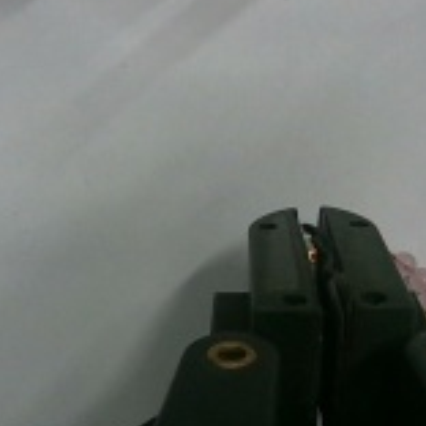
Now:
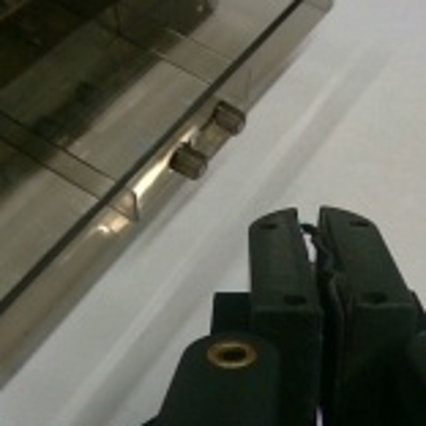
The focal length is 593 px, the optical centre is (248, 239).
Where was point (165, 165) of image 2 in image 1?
out of view
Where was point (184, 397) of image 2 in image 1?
on the gripper
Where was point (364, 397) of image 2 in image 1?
on the gripper
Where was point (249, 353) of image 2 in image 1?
on the gripper
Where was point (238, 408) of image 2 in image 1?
on the gripper
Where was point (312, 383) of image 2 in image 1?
on the gripper
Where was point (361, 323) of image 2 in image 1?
on the gripper
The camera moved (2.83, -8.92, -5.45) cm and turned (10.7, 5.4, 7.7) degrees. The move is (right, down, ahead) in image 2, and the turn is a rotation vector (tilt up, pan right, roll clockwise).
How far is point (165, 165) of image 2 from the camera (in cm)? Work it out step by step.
In image 1: out of view, so can't triangulate
Depth ≈ 20.1 cm
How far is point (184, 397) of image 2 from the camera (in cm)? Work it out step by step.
In image 1: it moves with the camera, so can't triangulate
Depth ≈ 6.6 cm
